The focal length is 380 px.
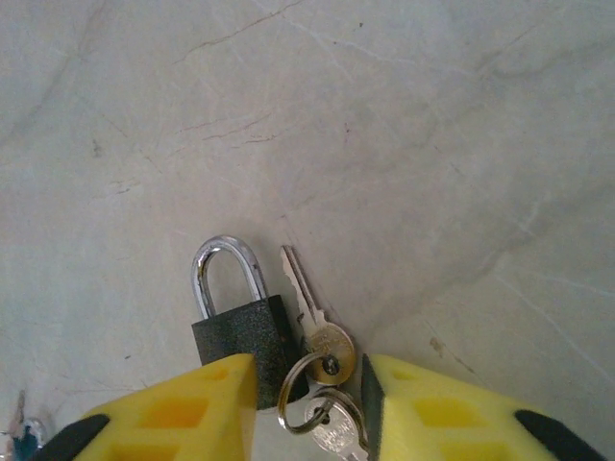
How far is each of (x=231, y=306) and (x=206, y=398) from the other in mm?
52

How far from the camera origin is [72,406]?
0.583 feet

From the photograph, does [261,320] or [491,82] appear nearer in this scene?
[491,82]

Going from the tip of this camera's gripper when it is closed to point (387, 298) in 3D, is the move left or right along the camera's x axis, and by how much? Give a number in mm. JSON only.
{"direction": "right", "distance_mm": 20}

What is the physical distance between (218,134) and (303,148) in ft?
0.111

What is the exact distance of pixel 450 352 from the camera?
0.283ft

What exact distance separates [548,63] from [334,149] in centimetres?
5.0

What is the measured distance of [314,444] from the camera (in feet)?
0.349

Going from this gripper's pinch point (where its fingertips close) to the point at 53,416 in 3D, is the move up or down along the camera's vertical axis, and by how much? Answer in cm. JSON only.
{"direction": "down", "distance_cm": 5.8}

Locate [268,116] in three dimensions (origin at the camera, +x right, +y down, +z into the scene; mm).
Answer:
(-10, -34, 113)

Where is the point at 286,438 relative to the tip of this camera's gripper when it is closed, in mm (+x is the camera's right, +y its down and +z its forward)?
(-6, 26, 18)

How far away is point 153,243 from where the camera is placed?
0.143m

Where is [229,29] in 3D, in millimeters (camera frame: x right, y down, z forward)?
(-24, -65, 121)

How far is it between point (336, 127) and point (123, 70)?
0.104m

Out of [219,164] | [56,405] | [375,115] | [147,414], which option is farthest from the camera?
[56,405]

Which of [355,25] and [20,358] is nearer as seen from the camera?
[355,25]

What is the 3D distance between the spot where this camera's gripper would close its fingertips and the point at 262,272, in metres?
0.034

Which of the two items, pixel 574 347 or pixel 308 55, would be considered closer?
pixel 574 347

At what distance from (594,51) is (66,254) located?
8.01 inches

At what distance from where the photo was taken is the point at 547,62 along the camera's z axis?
2.97 inches

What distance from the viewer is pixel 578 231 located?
0.240 ft

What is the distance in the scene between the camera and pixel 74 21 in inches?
6.76

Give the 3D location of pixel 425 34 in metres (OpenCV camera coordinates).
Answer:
(0.029, -0.047, 0.088)

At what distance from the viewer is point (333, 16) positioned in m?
0.101

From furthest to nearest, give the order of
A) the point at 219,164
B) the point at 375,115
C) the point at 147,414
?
the point at 219,164 > the point at 375,115 > the point at 147,414

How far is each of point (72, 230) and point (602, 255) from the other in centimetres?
19.4

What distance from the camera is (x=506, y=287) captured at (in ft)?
0.262
